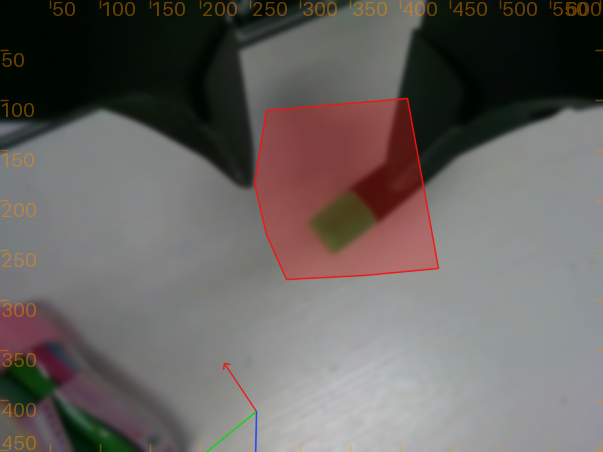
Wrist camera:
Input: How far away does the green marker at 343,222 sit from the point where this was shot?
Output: 21.6cm or so.
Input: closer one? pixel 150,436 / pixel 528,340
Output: Pixel 150,436 is closest.
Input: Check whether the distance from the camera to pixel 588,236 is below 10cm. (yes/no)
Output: no
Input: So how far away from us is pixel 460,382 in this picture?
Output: Looks like 20.3cm.
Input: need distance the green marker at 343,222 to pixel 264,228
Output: About 5.1cm.
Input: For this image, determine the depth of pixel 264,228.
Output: The depth is 23.3cm.
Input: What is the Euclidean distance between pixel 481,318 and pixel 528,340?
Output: About 2.7cm apart.
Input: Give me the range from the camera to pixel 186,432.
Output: Its depth is about 20.3cm.
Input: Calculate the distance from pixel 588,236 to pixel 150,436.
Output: ~26.7cm
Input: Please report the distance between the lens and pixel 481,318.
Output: Around 21.1cm.
